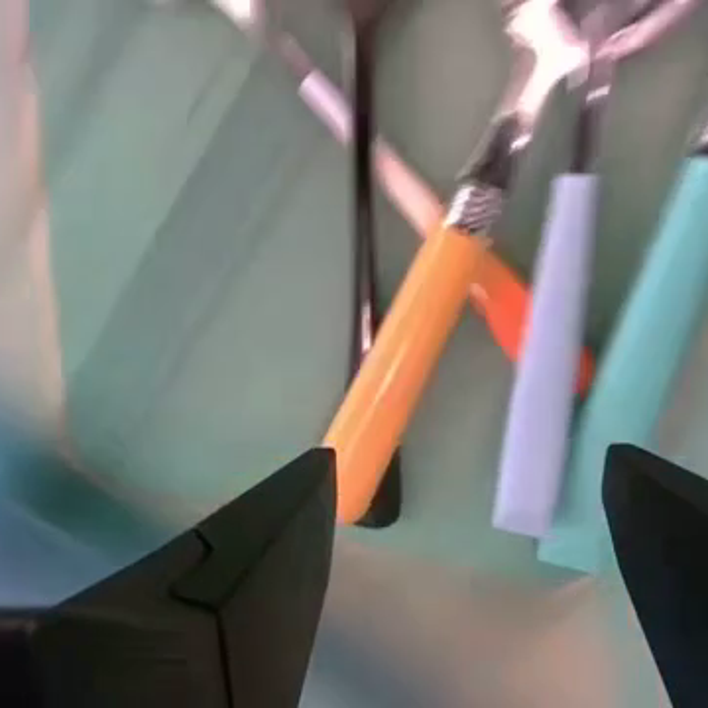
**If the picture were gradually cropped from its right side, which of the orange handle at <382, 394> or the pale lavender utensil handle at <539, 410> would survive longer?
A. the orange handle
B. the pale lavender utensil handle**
A

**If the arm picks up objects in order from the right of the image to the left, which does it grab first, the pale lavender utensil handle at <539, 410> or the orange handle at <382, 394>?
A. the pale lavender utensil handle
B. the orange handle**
A

